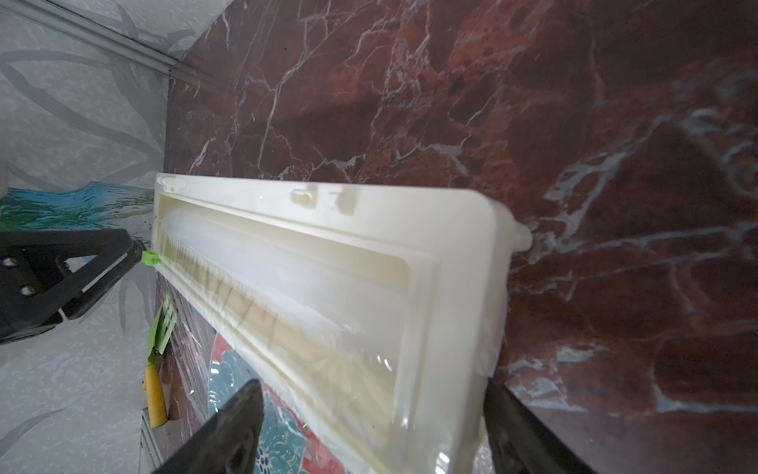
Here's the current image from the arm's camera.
how far sideways is the plastic wrap near (x=192, y=362) from the tool tip
Write numbers in words.
Left two hundred seventy-eight millimetres

What advance is still needed to bring the fingertips level with the plastic wrap near (x=192, y=362)? Write numbers in words.
Two hundred twenty-five millimetres

